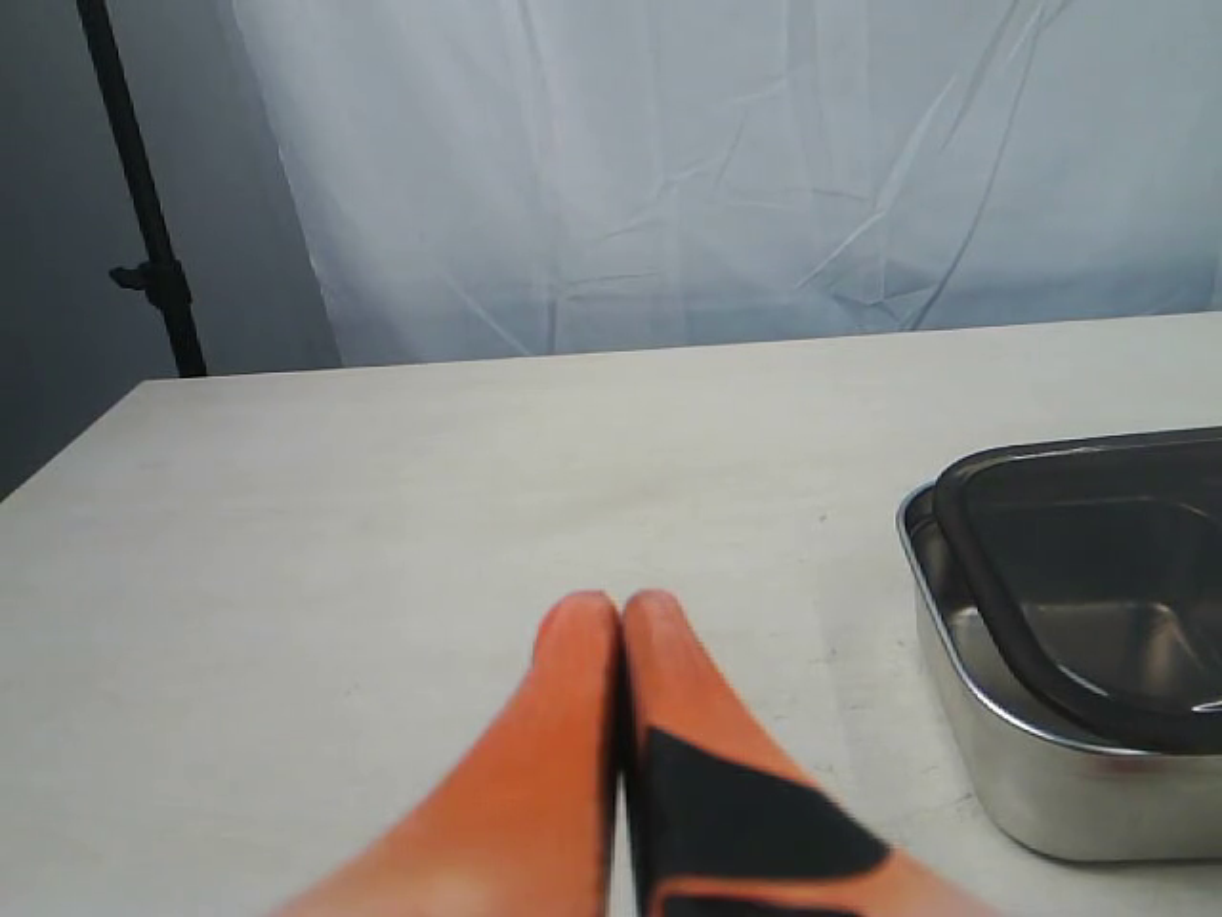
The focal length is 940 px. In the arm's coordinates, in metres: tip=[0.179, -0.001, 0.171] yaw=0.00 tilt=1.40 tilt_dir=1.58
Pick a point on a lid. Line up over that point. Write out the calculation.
Lid: pixel (1083, 543)
Where the gripper would land: below the picture
Error right in the picture ≈ 0.192 m
Error up in the picture ≈ 0.232 m
Picture right, in the arm's axes = (cos(yaw), sin(yaw)) = (cos(0.00), sin(0.00)) = (1.000, 0.000)
Picture up, in the arm's axes = (-sin(yaw), cos(yaw)) = (0.000, 1.000)
Move = error right × picture right + error up × picture up = 0.192 × (1.000, 0.000) + 0.232 × (0.000, 1.000) = (0.192, 0.232) m
New position = tip + move = (0.179, -0.001) + (0.192, 0.232) = (0.371, 0.231) m
Distance to move = √(0.192² + 0.232²) = 0.301 m
Lined up before the move (within 0.02 m)? 0.301 ≥ 0.02, so no
